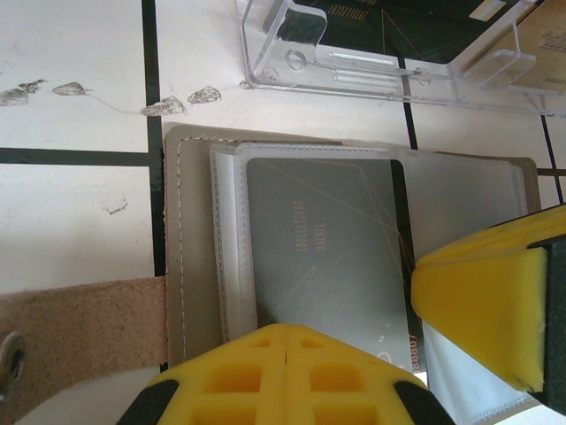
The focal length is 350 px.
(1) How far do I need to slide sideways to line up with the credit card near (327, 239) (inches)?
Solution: 0.5 inches to the right
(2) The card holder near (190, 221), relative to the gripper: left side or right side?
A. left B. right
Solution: A
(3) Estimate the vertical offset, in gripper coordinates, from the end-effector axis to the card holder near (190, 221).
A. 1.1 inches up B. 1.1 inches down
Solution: A
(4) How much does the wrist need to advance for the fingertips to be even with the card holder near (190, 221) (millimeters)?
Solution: 18 millimeters
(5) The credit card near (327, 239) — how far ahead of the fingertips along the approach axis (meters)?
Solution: 0.021 meters
